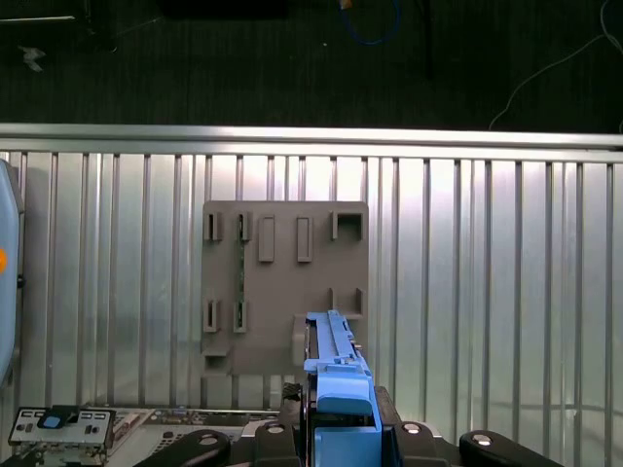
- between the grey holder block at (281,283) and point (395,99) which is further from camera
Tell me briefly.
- Looks like point (395,99).
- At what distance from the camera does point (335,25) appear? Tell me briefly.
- Roughly 132.6 centimetres.
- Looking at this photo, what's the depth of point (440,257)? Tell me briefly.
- Depth: 49.1 centimetres.
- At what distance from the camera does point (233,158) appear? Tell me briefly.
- Approximately 48.9 centimetres.
